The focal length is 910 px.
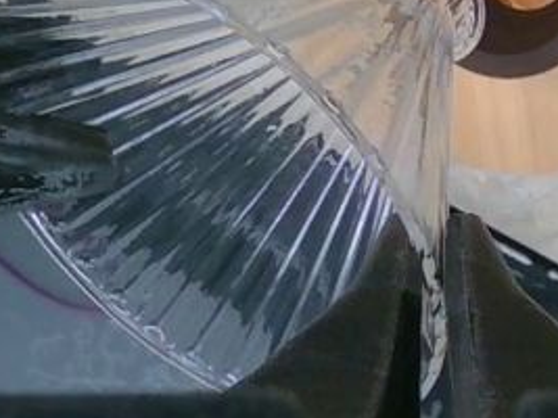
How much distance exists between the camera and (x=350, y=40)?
0.142 metres

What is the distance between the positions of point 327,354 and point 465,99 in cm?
18.4

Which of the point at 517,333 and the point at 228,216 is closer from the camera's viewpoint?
the point at 517,333

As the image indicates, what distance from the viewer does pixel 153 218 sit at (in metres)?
0.178

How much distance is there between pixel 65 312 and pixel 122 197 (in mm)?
434

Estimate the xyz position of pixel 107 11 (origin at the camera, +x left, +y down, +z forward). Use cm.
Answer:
(2.8, -3.3, 15.8)

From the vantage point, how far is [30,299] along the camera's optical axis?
0.609 m

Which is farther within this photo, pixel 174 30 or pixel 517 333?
pixel 174 30

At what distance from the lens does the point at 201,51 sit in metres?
0.168

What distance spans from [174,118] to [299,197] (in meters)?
0.028

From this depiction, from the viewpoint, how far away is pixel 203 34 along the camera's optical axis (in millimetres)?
165

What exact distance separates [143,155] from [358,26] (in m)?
0.052

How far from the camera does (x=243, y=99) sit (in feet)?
0.577

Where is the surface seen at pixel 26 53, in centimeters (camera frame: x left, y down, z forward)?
(4.2, -2.7, 16.1)

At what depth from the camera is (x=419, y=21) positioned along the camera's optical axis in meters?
0.164

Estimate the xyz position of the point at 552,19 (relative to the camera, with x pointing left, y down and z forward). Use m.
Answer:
(-0.077, -0.054, 0.246)

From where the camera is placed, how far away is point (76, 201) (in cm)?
17.8

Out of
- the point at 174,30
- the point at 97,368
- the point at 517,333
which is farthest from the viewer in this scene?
the point at 97,368

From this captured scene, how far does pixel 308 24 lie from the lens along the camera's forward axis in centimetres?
13.8

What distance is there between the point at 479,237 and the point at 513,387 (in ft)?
0.172

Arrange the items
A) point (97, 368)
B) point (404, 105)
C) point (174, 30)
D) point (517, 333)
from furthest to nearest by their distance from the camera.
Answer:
point (97, 368) > point (174, 30) > point (404, 105) > point (517, 333)

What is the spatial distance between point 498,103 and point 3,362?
47.5cm
